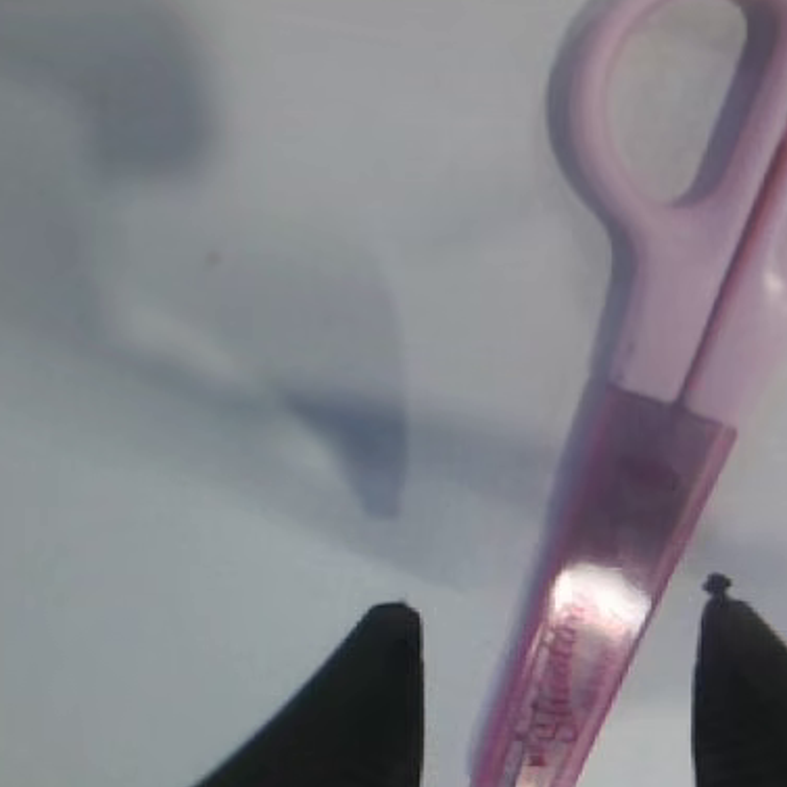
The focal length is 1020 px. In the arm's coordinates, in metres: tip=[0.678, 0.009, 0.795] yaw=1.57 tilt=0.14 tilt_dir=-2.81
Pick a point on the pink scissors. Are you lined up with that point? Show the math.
Pink scissors: at (727, 284)
Going straight down, the gripper lands at: (564, 589)
Error right in the image ≈ 0.020 m
Error up in the image ≈ 0.043 m
Image right, in the arm's axes = (cos(yaw), sin(yaw)) = (cos(1.57), sin(1.57)) = (0.001, 1.000)
Image up, in the arm's axes = (-sin(yaw), cos(yaw)) = (-1.000, 0.001)
Move = error right * image right + error up * image up = 0.020 * (0.001, 1.000) + 0.043 * (-1.000, 0.001) = (-0.043, 0.020) m
Target = tip + move = (0.678, 0.009) + (-0.043, 0.020) = (0.635, 0.029) m
Distance to move = sqrt((-0.043)^2 + 0.020^2) = 0.047 m
Lined up (within 0.02 m)? 0.047 >= 0.02, so no
